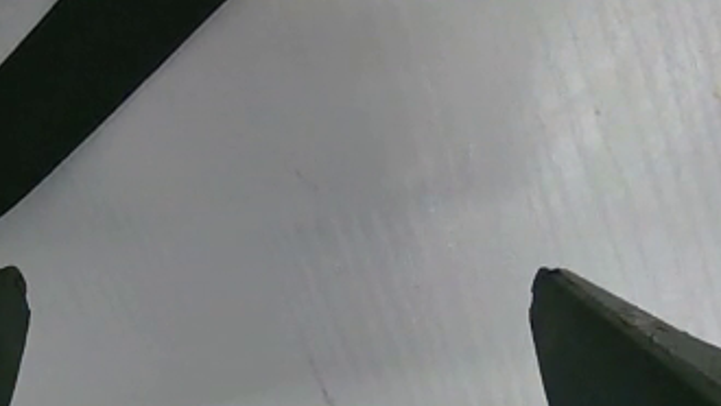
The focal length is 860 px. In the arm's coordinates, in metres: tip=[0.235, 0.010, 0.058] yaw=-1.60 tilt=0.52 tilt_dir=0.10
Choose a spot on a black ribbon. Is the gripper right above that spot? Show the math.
Black ribbon: pixel (136, 3)
Where the gripper would land: (294, 189)
Offset right in the picture ~ -0.033 m
Offset up in the picture ~ 0.042 m
Picture right, in the arm's axes = (cos(yaw), sin(yaw)) = (cos(-1.60), sin(-1.60)) = (-0.029, -1.000)
Picture up, in the arm's axes = (-sin(yaw), cos(yaw)) = (1.000, -0.029)
Move = offset right * picture right + offset up * picture up = -0.033 * (-0.029, -1.000) + 0.042 * (1.000, -0.029) = (0.043, 0.032) m
Target = tip + move = (0.235, 0.010) + (0.043, 0.032) = (0.278, 0.042) m
Distance to move = sqrt(0.043**2 + 0.032**2) = 0.054 m
Lined up (within 0.02 m)? 0.054 >= 0.02, so no
